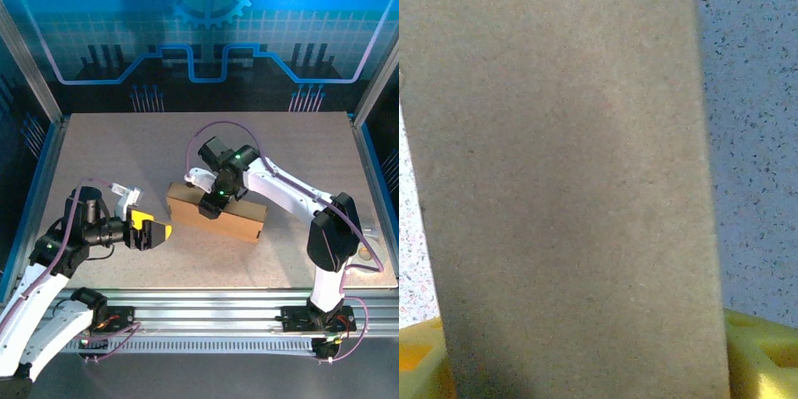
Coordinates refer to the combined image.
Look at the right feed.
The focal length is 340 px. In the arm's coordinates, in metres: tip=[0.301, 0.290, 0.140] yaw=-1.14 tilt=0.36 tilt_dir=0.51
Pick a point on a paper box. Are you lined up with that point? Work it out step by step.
Paper box: pixel (558, 202)
Where the gripper would land: (592, 322)
Offset right in the picture ≈ -0.004 m
Offset up in the picture ≈ 0.037 m
Picture right, in the arm's axes = (cos(yaw), sin(yaw)) = (cos(-1.14), sin(-1.14)) = (0.418, -0.909)
Picture up, in the arm's axes = (-sin(yaw), cos(yaw)) = (0.909, 0.418)
Move = offset right × picture right + offset up × picture up = -0.004 × (0.418, -0.909) + 0.037 × (0.909, 0.418) = (0.032, 0.019) m
New position = tip + move = (0.301, 0.290) + (0.032, 0.019) = (0.333, 0.309) m
Length of the move = √(0.032² + 0.019²) = 0.037 m
Lined up (within 0.02 m)? 0.037 ≥ 0.02, so no
